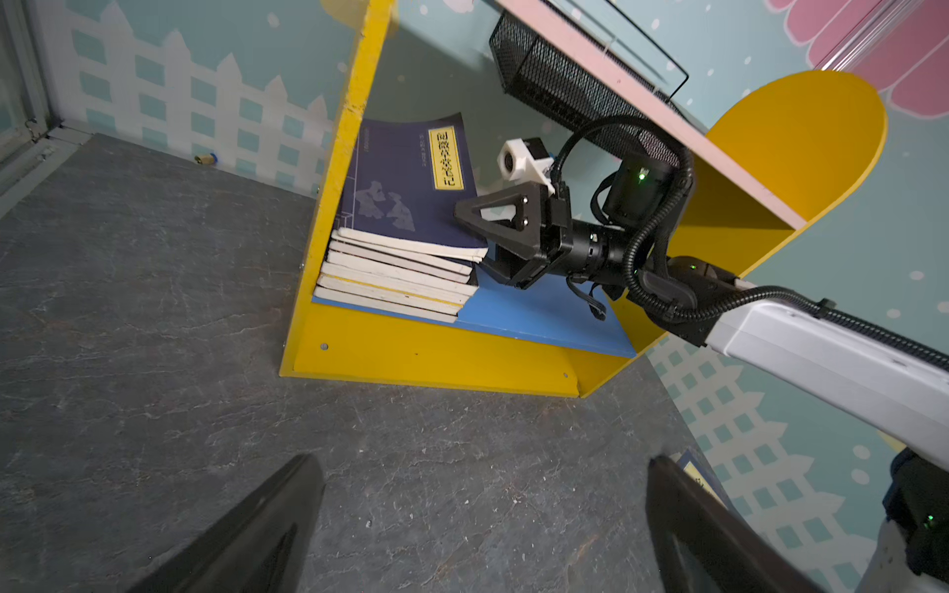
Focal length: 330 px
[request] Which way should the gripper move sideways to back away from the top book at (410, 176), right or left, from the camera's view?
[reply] Right.
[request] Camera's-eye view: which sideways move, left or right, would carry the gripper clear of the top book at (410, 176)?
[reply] Right.
